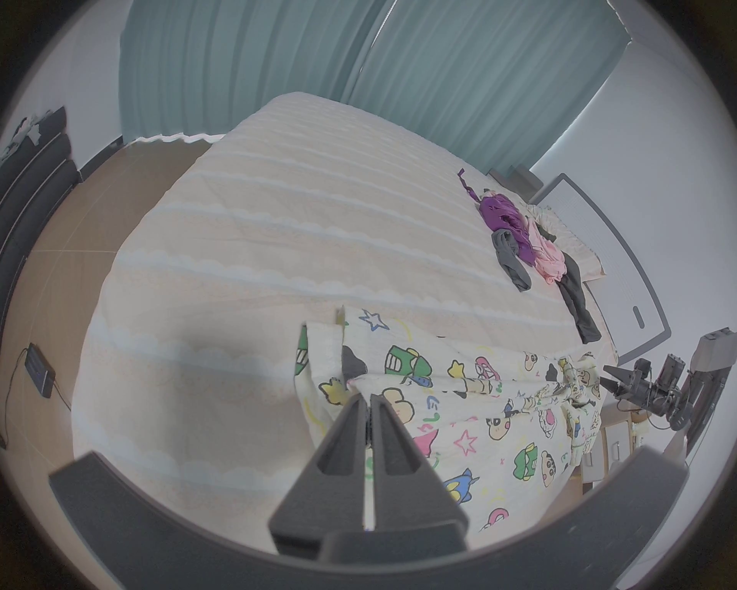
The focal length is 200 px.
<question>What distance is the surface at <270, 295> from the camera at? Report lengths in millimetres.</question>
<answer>It's roughly 158 millimetres from the lens.</answer>
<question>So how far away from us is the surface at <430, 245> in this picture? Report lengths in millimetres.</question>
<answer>Depth: 291 millimetres.</answer>
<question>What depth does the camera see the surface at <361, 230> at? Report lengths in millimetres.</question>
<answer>It's roughly 245 millimetres from the lens.</answer>
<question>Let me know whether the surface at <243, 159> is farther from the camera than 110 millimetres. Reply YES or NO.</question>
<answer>YES</answer>
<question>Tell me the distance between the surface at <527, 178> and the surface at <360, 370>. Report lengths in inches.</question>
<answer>About 88.7 inches apart.</answer>
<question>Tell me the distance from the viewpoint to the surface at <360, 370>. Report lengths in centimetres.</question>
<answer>About 13.3 centimetres.</answer>
